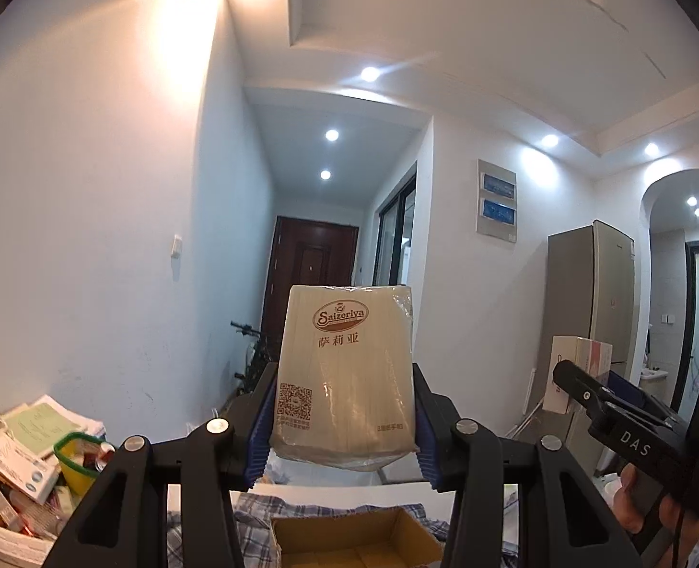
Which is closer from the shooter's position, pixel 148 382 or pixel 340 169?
pixel 148 382

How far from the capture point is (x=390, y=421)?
0.084 meters

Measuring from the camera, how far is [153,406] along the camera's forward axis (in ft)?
3.290

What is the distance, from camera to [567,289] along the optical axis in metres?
1.484

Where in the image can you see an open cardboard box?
(357, 549)

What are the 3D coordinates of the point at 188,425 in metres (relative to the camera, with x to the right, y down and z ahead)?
(-0.956, 0.837, 1.412)

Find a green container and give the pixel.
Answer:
(79, 479)

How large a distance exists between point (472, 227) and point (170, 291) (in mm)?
1662

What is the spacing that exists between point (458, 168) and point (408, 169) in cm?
56.1

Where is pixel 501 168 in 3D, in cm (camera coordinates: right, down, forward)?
(102.1, -77.9, 168.2)

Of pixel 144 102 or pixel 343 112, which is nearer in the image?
pixel 144 102

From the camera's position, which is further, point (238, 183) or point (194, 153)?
point (238, 183)

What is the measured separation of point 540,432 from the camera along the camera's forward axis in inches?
55.84

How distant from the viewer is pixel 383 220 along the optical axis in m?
3.218

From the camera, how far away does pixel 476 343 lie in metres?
1.607

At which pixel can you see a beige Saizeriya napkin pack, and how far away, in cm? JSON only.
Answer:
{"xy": [343, 377], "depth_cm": 9.4}

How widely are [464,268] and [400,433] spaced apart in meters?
1.670

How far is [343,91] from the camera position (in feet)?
5.170

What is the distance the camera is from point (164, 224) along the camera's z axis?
102.8 cm

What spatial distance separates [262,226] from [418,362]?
2386 mm
